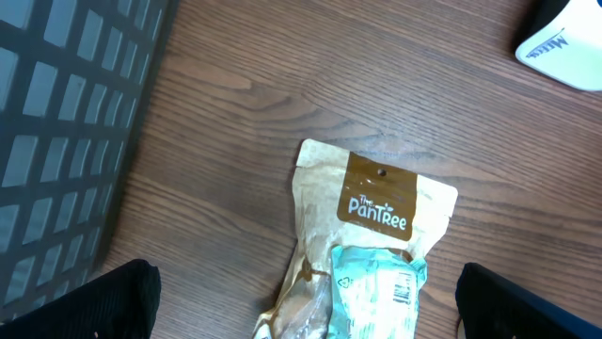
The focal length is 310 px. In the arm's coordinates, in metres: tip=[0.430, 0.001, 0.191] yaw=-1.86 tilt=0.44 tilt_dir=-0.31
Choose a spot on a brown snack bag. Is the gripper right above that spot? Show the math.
Brown snack bag: pixel (369, 205)
Spot straight below the gripper: (298, 206)
Error right in the picture: about 0.060 m
Error up in the picture: about 0.002 m
Picture right, in the arm's axes = (cos(yaw), sin(yaw)) = (cos(-1.86), sin(-1.86)) = (-0.285, -0.958)
Picture up, in the arm's axes = (-sin(yaw), cos(yaw)) = (0.958, -0.285)
Move = error right * picture right + error up * picture up = 0.060 * (-0.285, -0.958) + 0.002 * (0.958, -0.285) = (-0.015, -0.058) m
New position = tip + move = (0.430, 0.001) + (-0.015, -0.058) = (0.415, -0.057) m
Distance to move = sqrt((-0.015)^2 + (-0.058)^2) = 0.060 m
Lined up (within 0.02 m)? 0.060 >= 0.02, so no
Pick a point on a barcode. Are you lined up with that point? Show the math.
Barcode: pixel (402, 290)
Spot straight below the gripper: (298, 206)
Error right in the picture: about 0.082 m
Error up in the picture: about -0.060 m
Picture right, in the arm's axes = (cos(yaw), sin(yaw)) = (cos(-1.86), sin(-1.86)) = (-0.285, -0.958)
Picture up, in the arm's axes = (-sin(yaw), cos(yaw)) = (0.958, -0.285)
Move = error right * picture right + error up * picture up = 0.082 * (-0.285, -0.958) + (-0.060) * (0.958, -0.285) = (-0.081, -0.061) m
New position = tip + move = (0.430, 0.001) + (-0.081, -0.061) = (0.349, -0.060) m
Distance to move = sqrt((-0.081)^2 + (-0.061)^2) = 0.101 m
Lined up (within 0.02 m)? 0.101 >= 0.02, so no
